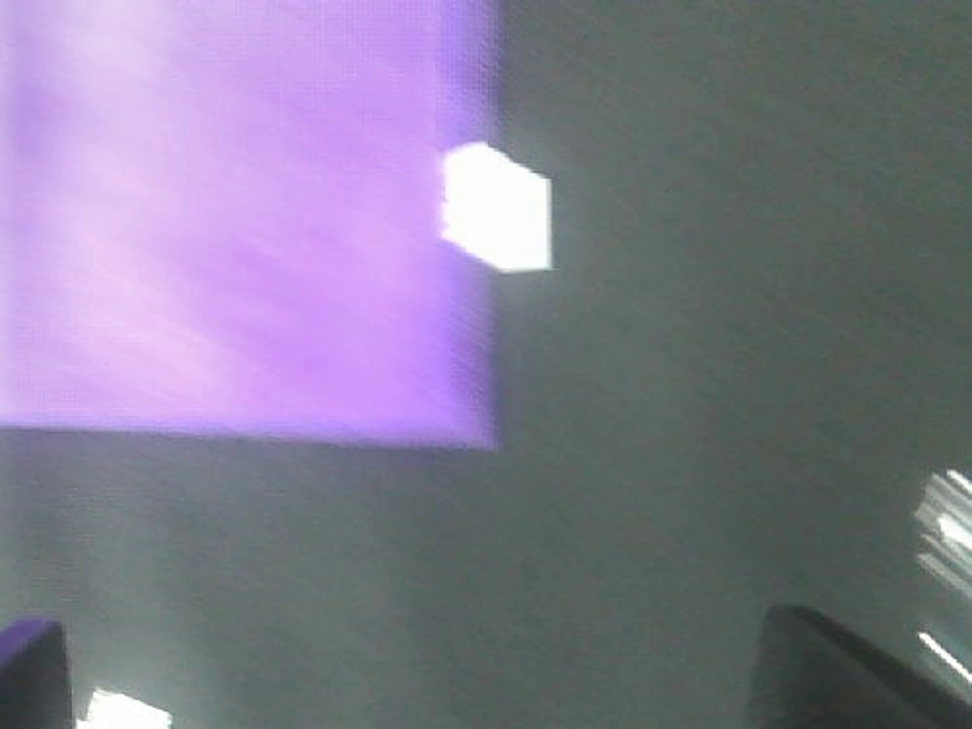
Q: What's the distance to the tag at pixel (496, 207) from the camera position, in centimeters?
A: 27.9 centimeters
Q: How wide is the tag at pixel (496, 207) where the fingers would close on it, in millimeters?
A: 33 millimeters
